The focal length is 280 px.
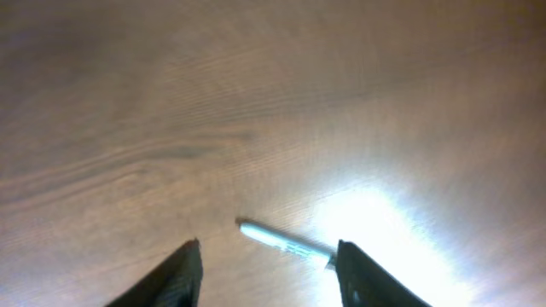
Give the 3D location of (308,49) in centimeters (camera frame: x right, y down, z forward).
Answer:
(3.3, -9.0, 24.1)

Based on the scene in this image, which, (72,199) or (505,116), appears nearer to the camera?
(72,199)

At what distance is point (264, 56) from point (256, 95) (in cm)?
3.3

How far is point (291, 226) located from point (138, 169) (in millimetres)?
143

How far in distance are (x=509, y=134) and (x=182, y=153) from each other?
31.8cm

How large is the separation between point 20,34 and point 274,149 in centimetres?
21.8

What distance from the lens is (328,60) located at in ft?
0.803

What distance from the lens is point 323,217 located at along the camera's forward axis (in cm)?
25.8

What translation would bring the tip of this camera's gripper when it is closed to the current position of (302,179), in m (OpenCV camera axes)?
(0.029, -0.010, 0.157)

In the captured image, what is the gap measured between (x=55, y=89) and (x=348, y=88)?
244 mm

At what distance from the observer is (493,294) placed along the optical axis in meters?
0.291

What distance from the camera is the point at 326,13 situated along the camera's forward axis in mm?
240

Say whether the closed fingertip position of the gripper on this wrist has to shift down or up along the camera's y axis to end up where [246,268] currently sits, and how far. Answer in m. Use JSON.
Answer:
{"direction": "down", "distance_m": 0.071}

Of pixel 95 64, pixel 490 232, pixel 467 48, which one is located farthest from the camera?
pixel 490 232

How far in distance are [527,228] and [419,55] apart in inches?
8.56

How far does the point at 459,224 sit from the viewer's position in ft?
0.910

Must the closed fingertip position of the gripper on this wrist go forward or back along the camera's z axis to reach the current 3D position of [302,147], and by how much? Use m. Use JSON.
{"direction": "forward", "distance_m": 0.154}

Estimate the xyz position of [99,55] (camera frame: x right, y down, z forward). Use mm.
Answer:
(-137, -78, 220)

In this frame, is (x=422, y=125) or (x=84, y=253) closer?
(x=84, y=253)

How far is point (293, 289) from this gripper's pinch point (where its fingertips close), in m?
0.192

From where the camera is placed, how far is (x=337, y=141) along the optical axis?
0.252m

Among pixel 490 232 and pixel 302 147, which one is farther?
pixel 490 232

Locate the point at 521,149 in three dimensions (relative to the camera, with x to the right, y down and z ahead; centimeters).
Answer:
(25.5, -0.3, 27.8)

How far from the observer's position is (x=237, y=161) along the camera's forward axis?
243mm

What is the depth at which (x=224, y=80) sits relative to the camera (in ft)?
0.770

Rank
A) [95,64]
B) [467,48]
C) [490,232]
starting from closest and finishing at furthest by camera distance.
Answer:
[95,64]
[467,48]
[490,232]

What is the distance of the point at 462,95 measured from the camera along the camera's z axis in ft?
0.867
